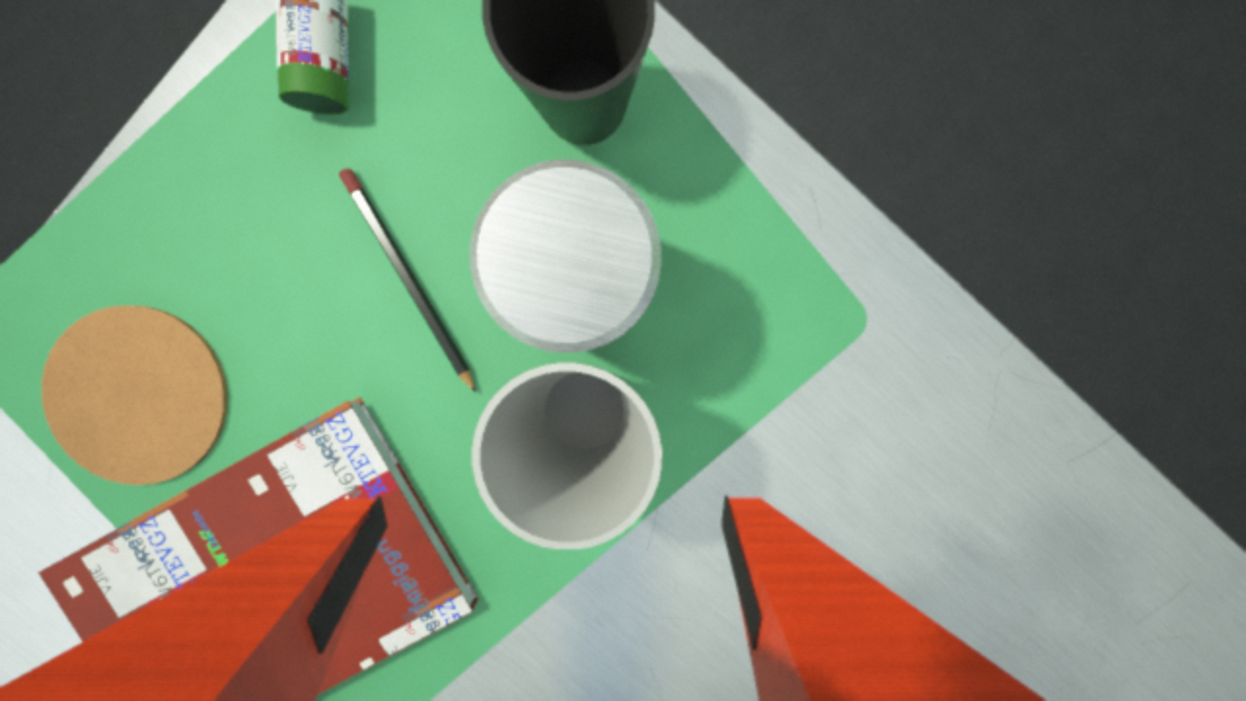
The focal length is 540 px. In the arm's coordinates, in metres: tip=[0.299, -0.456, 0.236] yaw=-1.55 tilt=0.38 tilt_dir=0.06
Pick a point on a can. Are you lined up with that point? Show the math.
Can: at (565, 256)
Going straight down, the gripper lands at: (599, 375)
Offset right in the image ≈ -0.009 m
Offset up in the image ≈ 0.057 m
Image right, in the arm's axes = (cos(yaw), sin(yaw)) = (cos(-1.55), sin(-1.55)) = (0.021, -1.000)
Image up, in the arm's axes = (-sin(yaw), cos(yaw)) = (1.000, 0.021)
Move = offset right × image right + offset up × image up = -0.009 × (0.021, -1.000) + 0.057 × (1.000, 0.021) = (0.057, 0.010) m
Goal = tip + move = (0.299, -0.456) + (0.057, 0.010) = (0.356, -0.446) m
Length of the move = √(0.057² + 0.010²) = 0.058 m
Lined up (within 0.02 m)? 0.058 ≥ 0.02, so no
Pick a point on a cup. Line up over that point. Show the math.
Cup: at (567, 456)
Going straight down, the gripper lands at: (599, 375)
Offset right in the image ≈ -0.017 m
Offset up in the image ≈ -0.044 m
Image right, in the arm's axes = (cos(yaw), sin(yaw)) = (cos(-1.55), sin(-1.55)) = (0.021, -1.000)
Image up, in the arm's axes = (-sin(yaw), cos(yaw)) = (1.000, 0.021)
Move = offset right × image right + offset up × image up = -0.017 × (0.021, -1.000) + (-0.044) × (1.000, 0.021) = (-0.044, 0.016) m
Goal = tip + move = (0.299, -0.456) + (-0.044, 0.016) = (0.255, -0.440) m
Length of the move = √((-0.044)² + 0.016²) = 0.047 m
Already lined up (within 0.02 m)? 0.047 ≥ 0.02, so no
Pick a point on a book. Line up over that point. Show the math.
Book: at (259, 509)
Going straight down, the gripper lands at: (599, 375)
Offset right in the image ≈ -0.192 m
Offset up in the image ≈ -0.077 m
Image right, in the arm's axes = (cos(yaw), sin(yaw)) = (cos(-1.55), sin(-1.55)) = (0.021, -1.000)
Image up, in the arm's axes = (-sin(yaw), cos(yaw)) = (1.000, 0.021)
Move = offset right × image right + offset up × image up = -0.192 × (0.021, -1.000) + (-0.077) × (1.000, 0.021) = (-0.081, 0.190) m
Goal = tip + move = (0.299, -0.456) + (-0.081, 0.190) = (0.218, -0.266) m
Length of the move = √((-0.081)² + 0.190²) = 0.207 m
Already lined up (within 0.02 m)? 0.207 ≥ 0.02, so no
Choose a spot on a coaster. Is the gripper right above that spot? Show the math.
Coaster: at (135, 394)
Going straight down, the gripper lands at: (599, 375)
Offset right in the image ≈ -0.268 m
Offset up in the image ≈ -0.013 m
Image right, in the arm's axes = (cos(yaw), sin(yaw)) = (cos(-1.55), sin(-1.55)) = (0.021, -1.000)
Image up, in the arm's axes = (-sin(yaw), cos(yaw)) = (1.000, 0.021)
Move = offset right × image right + offset up × image up = -0.268 × (0.021, -1.000) + (-0.013) × (1.000, 0.021) = (-0.019, 0.268) m
Goal = tip + move = (0.299, -0.456) + (-0.019, 0.268) = (0.280, -0.188) m
Length of the move = √((-0.019)² + 0.268²) = 0.269 m
Lined up (within 0.02 m)? 0.269 ≥ 0.02, so no
